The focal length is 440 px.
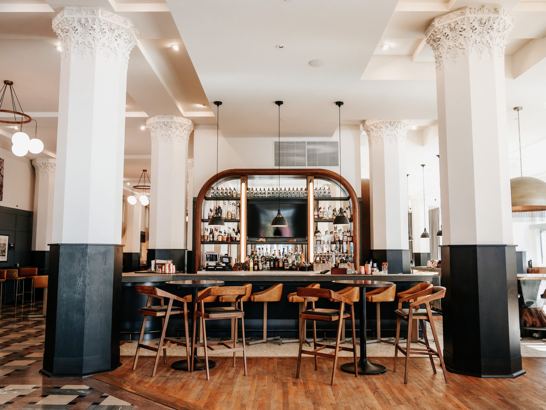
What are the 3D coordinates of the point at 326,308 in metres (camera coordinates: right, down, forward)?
(0.78, 1.52, 6.41)

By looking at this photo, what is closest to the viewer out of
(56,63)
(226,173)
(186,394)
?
(186,394)

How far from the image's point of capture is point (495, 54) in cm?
496

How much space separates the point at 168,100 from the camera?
7838mm

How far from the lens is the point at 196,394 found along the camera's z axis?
4070mm

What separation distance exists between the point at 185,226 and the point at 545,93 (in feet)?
23.9

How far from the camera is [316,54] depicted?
5622mm

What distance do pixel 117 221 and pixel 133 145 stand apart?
24.1 feet

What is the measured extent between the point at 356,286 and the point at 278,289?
1963mm

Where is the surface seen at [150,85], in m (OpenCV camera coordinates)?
(-1.98, -1.94, 7.06)

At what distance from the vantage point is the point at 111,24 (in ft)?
16.8

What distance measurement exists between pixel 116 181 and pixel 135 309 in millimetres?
2629

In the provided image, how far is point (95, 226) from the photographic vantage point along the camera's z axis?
15.8 ft

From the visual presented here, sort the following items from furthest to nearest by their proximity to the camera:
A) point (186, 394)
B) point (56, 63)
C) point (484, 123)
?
point (56, 63)
point (484, 123)
point (186, 394)

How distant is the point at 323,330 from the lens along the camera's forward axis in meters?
6.86

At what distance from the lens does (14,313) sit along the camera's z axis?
9.77 metres

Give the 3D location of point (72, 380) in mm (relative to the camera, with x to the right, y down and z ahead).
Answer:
(-2061, 1802, 4486)

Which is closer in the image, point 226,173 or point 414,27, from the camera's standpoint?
point 414,27

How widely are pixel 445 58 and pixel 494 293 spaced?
270cm

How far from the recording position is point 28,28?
533 cm

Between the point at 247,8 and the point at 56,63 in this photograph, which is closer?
the point at 247,8

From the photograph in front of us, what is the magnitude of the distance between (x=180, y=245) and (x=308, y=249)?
8.91 feet

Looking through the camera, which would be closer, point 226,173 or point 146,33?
point 146,33
